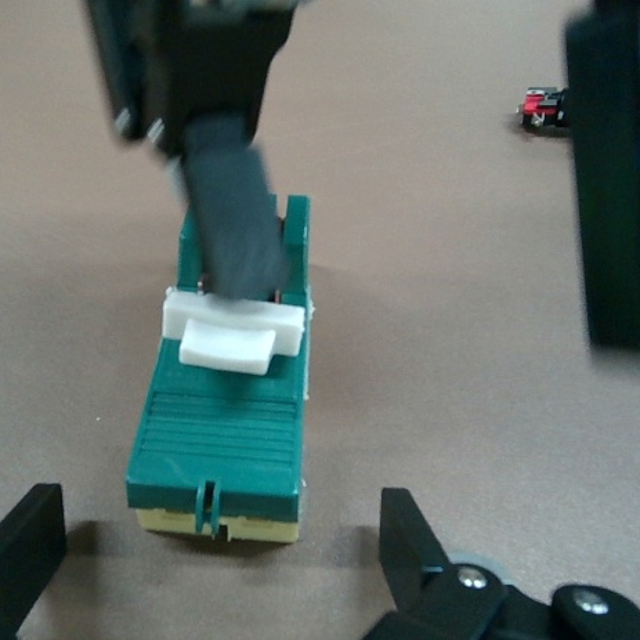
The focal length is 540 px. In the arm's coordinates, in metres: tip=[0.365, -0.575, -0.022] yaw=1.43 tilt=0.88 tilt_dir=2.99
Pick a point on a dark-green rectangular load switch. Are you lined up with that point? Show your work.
Dark-green rectangular load switch: at (221, 449)
Spot straight below the gripper: (223, 518)
Error right in the picture ≈ 0.001 m
Error up in the picture ≈ 0.000 m
Picture right, in the arm's axes = (cos(yaw), sin(yaw)) = (cos(1.43), sin(1.43)) = (0.140, 0.990)
Picture up, in the arm's axes = (-sin(yaw), cos(yaw)) = (-0.990, 0.140)
Move = error right · picture right + error up · picture up = 0.001 · (0.140, 0.990) + 0.000 · (-0.990, 0.140) = (0.000, 0.001) m
Goal = tip + move = (0.365, -0.575) + (0.000, 0.001) = (0.365, -0.574) m
Length of the move = √(0.000² + 0.001²) = 0.001 m
Lined up (within 0.02 m)? 0.001 < 0.02, so yes
